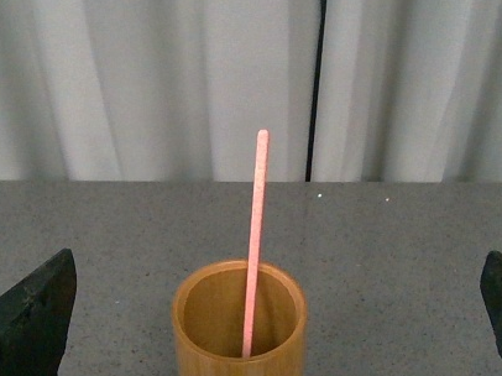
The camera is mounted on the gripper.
Along the gripper's pointing direction, the reddish-pink chopstick located at [262, 140] lies ahead of the fingertips by 19.7 centimetres.
